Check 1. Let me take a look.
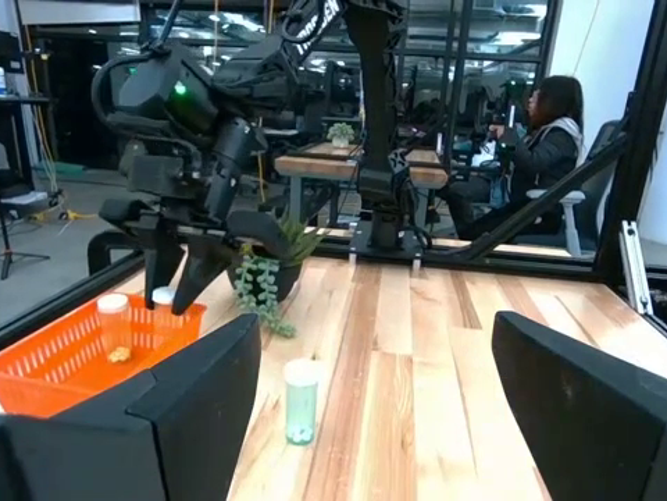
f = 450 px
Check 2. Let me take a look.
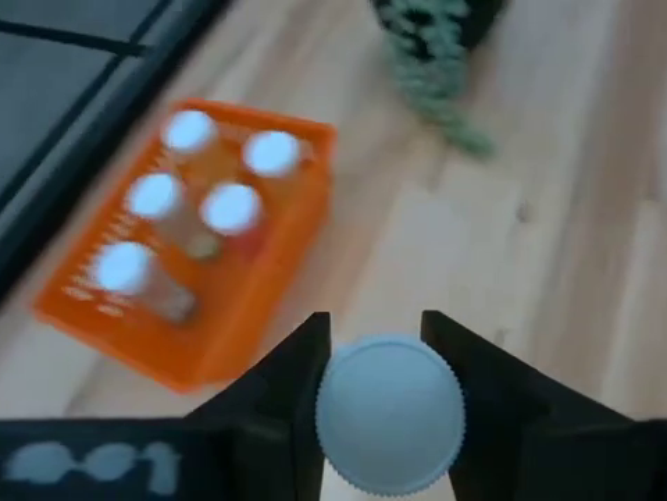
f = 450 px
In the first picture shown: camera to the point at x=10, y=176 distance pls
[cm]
331.8 centimetres
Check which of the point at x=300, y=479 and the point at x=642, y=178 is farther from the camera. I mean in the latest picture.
The point at x=642, y=178
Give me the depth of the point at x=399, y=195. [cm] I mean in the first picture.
72.5 centimetres
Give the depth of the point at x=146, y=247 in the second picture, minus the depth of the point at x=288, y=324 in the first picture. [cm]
-23.6 centimetres
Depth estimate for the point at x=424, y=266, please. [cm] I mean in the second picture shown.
25.3 centimetres
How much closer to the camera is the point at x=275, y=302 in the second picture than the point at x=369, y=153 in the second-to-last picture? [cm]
43.4 centimetres
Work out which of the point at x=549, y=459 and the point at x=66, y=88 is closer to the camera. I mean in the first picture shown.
The point at x=549, y=459
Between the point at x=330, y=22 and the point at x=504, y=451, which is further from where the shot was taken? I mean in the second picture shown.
The point at x=330, y=22
